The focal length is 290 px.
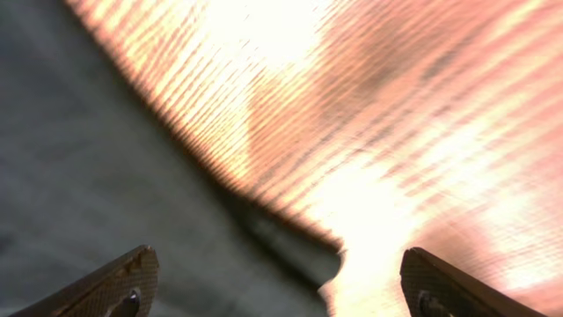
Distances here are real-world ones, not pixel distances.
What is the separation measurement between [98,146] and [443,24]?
0.202m

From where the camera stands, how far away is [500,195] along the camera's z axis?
152 mm

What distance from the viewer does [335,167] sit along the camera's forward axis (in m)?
0.162

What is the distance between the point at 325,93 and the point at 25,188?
22.2 centimetres

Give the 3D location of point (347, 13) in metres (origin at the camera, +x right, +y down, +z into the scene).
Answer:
(0.031, -0.064, 0.127)

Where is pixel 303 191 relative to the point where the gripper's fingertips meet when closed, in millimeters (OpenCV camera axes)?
(15, -14, 77)

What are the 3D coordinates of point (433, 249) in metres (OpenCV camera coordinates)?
(0.095, 0.057, 0.174)

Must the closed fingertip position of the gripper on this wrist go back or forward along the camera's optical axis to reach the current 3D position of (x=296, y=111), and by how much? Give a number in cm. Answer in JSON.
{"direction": "forward", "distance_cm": 5.7}

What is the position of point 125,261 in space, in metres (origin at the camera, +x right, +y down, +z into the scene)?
(-0.042, 0.028, 0.077)

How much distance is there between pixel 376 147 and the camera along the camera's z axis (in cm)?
15.2

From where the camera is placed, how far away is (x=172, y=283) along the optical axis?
22.5 centimetres

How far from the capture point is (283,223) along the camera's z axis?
18.5 cm

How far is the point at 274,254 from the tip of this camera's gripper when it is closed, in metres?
0.108

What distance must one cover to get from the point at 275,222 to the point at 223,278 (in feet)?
0.229

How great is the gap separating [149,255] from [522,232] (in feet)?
0.628

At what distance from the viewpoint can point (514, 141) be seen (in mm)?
139

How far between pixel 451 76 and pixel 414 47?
0.073 ft

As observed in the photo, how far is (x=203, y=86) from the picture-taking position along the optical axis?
0.504 feet

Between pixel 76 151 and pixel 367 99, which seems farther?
pixel 76 151

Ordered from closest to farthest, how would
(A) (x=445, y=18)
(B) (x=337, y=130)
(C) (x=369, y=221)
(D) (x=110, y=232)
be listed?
(A) (x=445, y=18) < (B) (x=337, y=130) < (C) (x=369, y=221) < (D) (x=110, y=232)

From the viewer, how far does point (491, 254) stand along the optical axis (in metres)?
0.168

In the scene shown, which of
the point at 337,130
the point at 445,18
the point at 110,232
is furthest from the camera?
the point at 110,232

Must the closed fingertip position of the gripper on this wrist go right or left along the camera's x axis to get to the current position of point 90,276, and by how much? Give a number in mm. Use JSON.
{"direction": "left", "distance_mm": 46}

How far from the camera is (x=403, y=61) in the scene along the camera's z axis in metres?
0.132

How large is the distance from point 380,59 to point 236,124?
8.1 centimetres

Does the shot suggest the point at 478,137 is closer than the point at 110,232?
Yes
